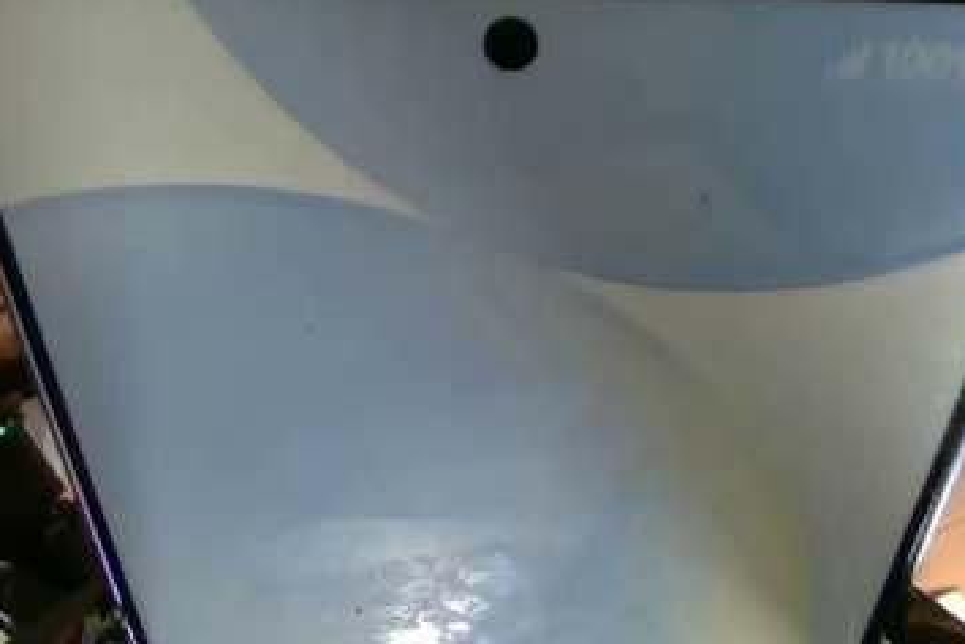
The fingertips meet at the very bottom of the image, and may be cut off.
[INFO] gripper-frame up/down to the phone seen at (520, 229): Up by 5 cm.
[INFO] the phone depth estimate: 6 cm.
